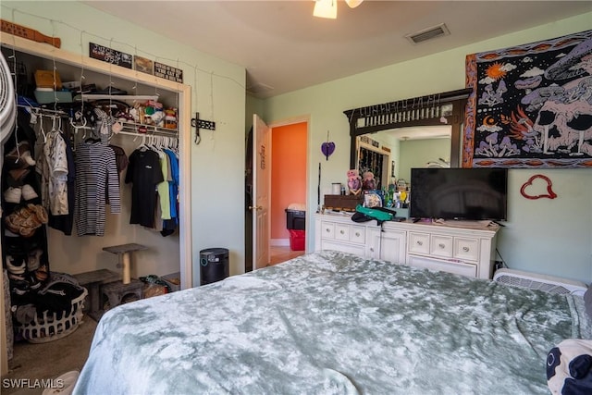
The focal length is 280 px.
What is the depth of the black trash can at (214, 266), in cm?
277.7
